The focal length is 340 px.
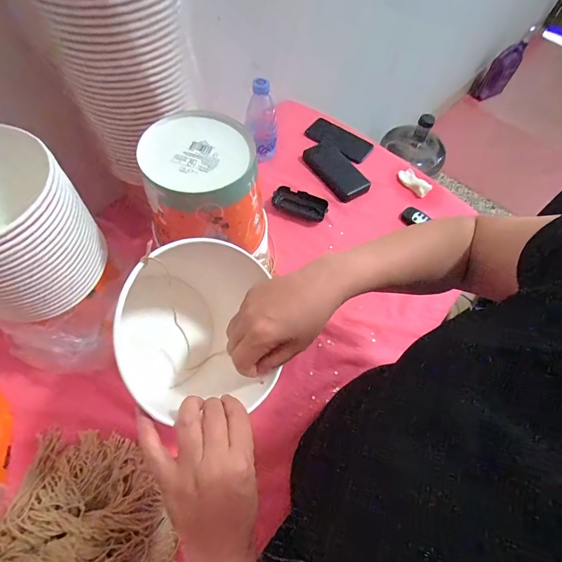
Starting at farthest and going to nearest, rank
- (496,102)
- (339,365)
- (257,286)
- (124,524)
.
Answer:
(496,102)
(339,365)
(124,524)
(257,286)

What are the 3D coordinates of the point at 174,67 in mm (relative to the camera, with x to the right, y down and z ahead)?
(-130, -260, 416)

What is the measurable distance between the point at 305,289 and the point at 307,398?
0.269 meters

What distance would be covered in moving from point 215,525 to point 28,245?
1.162ft

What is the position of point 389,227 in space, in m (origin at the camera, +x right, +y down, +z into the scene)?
(0.224, -0.112, 0.706)

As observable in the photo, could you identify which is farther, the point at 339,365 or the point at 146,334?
the point at 339,365

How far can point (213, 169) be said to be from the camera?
38.5 centimetres

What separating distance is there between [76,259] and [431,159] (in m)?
1.391

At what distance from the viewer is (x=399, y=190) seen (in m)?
0.725

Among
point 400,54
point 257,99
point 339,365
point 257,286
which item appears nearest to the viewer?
point 257,286

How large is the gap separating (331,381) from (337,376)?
0.041 ft

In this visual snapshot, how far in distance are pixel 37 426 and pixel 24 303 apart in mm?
191

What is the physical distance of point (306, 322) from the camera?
29.9 cm

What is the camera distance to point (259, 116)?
0.661 meters

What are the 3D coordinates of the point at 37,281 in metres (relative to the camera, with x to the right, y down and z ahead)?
(-0.289, 0.000, 0.406)

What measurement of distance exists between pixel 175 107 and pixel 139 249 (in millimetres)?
230

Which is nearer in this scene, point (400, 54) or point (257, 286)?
point (257, 286)

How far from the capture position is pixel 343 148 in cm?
74.0

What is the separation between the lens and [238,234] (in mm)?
427

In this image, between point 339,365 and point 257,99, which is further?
point 257,99

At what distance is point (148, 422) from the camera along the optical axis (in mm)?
261

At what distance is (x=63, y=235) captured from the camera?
1.340 ft

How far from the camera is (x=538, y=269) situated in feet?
1.005
